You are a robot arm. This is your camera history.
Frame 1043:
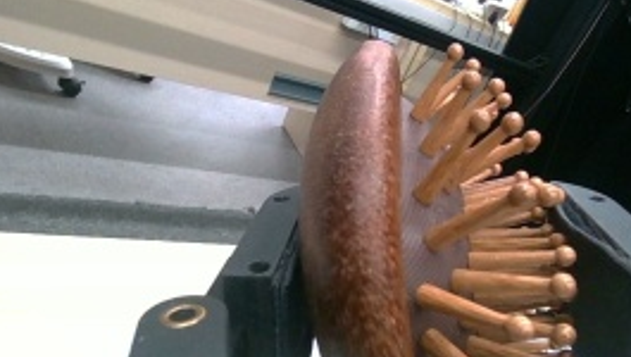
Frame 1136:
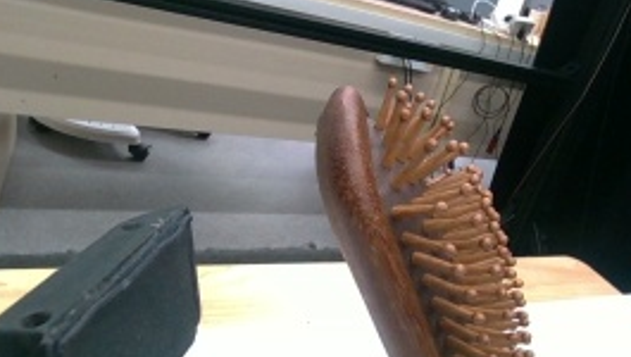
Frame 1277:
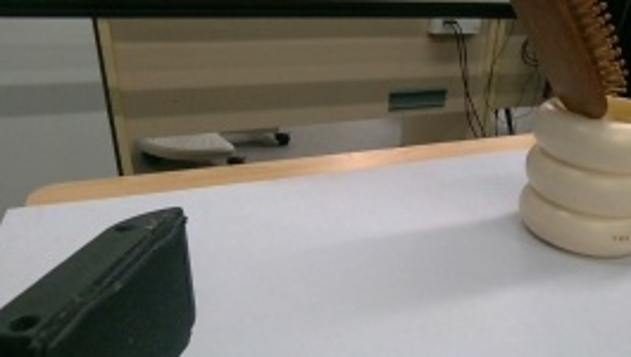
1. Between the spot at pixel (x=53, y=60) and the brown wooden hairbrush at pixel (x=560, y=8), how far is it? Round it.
The distance is about 1.3m.
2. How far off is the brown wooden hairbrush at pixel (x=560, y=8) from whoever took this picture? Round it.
About 0.3m from the camera.
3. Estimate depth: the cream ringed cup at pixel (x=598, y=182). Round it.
Close to 0.3m.
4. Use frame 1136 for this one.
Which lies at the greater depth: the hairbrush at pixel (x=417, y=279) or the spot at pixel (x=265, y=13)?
That would be the spot at pixel (x=265, y=13).
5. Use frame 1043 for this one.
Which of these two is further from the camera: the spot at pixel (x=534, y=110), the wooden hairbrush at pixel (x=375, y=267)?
That's the spot at pixel (x=534, y=110).
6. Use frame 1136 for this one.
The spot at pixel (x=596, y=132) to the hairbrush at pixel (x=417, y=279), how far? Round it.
Approximately 1.4m.
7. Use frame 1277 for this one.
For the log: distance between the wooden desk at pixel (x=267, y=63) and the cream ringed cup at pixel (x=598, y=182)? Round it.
Estimated: 1.3m.
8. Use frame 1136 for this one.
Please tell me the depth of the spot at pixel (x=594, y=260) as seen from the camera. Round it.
Maybe 1.4m.
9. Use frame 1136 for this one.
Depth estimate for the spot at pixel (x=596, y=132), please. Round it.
I'd estimate 1.3m.
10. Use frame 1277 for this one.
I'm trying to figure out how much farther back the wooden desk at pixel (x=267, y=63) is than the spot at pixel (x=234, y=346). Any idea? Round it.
1.2m farther.
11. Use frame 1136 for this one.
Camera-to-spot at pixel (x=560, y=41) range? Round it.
Looks like 1.2m.
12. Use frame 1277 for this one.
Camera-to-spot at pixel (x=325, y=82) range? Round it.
Around 1.6m.
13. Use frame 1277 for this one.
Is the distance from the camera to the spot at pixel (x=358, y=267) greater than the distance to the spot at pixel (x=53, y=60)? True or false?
False.
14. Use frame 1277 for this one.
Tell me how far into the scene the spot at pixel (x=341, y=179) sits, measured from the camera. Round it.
The spot at pixel (x=341, y=179) sits about 0.5m away.
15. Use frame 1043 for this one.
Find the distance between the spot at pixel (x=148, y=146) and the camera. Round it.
It's 1.6m away.
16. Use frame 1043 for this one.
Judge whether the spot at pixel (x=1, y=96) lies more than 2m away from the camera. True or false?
False.
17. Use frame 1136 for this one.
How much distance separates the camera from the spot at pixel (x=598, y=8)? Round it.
I'd say 1.2m.
